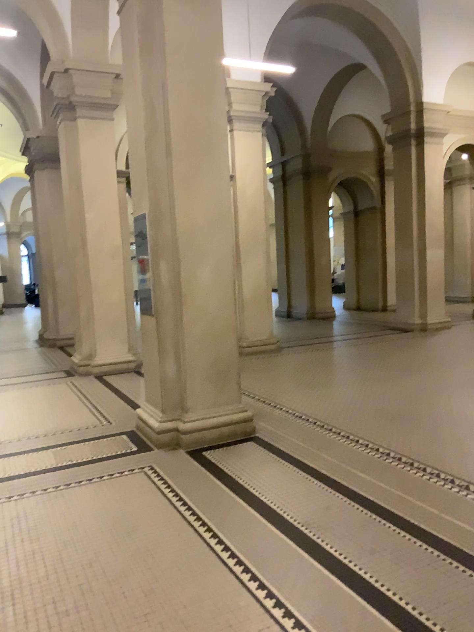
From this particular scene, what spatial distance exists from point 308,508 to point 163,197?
276 centimetres

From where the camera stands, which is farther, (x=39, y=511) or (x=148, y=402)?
(x=148, y=402)

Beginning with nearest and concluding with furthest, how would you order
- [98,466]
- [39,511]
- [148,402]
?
[39,511] < [98,466] < [148,402]

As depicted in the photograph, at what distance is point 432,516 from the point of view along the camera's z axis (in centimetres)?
308

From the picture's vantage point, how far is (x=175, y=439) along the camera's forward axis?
4566 mm

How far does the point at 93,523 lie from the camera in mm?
3197

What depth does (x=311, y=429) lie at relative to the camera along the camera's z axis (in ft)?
15.4

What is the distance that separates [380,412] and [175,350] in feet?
6.60

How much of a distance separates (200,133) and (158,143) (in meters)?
0.38

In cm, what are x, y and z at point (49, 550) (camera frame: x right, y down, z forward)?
(-103, 134, 291)

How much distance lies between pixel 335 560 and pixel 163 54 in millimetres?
3975

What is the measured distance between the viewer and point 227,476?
12.5 feet

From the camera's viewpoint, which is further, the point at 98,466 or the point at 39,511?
the point at 98,466

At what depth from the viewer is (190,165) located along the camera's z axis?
4.53 m

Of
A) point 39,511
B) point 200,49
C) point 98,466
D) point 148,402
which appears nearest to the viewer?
point 39,511

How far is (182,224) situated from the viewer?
457 centimetres

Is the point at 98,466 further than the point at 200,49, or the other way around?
the point at 200,49

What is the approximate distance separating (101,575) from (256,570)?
78cm

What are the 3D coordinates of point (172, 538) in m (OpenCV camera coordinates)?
(-0.36, 1.30, 2.98)

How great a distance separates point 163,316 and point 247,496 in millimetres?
1877

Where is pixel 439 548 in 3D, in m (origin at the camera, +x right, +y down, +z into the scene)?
(1.06, 1.25, 2.74)

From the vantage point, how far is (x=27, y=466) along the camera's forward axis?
13.6 ft

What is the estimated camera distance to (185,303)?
4.66 m
